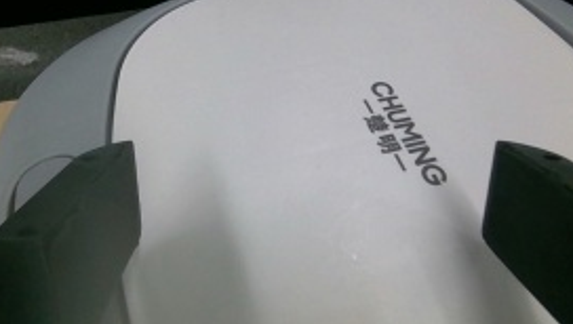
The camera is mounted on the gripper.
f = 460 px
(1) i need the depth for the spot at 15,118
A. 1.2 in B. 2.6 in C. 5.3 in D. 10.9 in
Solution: C
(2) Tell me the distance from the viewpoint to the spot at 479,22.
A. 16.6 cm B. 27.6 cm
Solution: A
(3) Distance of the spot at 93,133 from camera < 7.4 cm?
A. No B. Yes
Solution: A
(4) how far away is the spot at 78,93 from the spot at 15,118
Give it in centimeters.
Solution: 2.0 cm
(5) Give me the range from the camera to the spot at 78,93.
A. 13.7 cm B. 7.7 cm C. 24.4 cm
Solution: A
